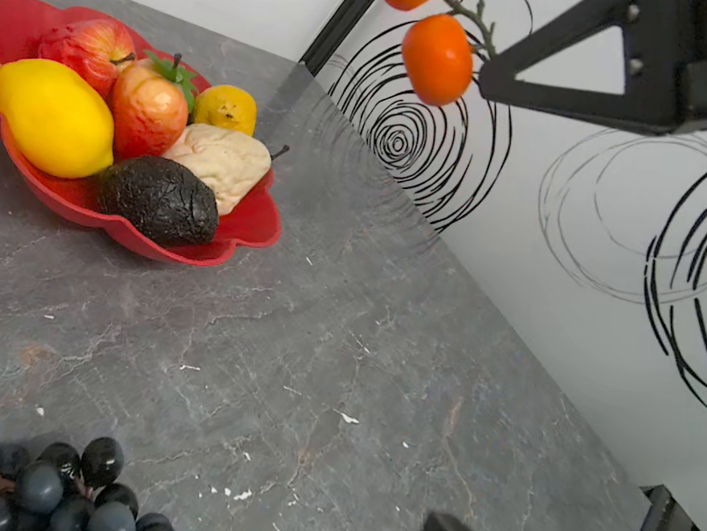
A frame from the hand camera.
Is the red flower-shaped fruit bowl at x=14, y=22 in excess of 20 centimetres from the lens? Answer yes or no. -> yes
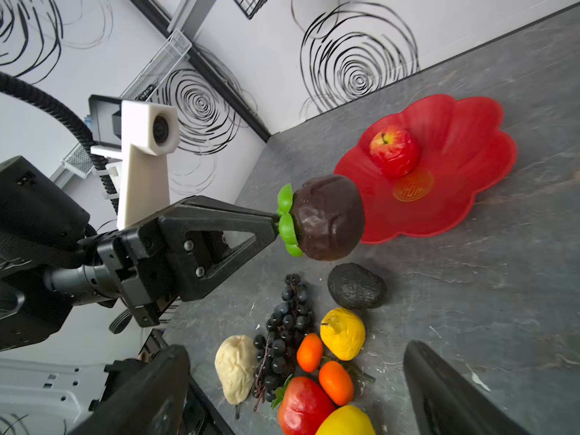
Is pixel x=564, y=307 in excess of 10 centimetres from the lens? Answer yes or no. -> yes
